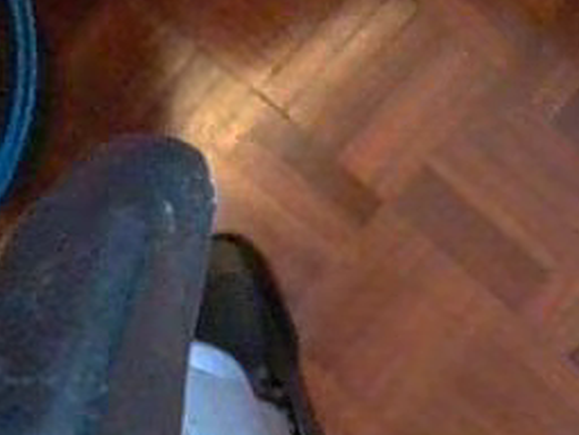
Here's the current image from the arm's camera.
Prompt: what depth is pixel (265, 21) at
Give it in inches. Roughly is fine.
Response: Close to 26 in.

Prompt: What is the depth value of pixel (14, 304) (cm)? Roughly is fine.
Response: Roughly 7 cm.

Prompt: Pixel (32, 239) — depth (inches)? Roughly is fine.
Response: That's 3 in.

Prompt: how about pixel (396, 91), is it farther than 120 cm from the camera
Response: no

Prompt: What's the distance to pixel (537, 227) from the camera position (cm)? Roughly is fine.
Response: Looks like 65 cm.

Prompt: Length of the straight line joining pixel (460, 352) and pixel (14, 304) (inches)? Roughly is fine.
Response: They're about 25 in apart.

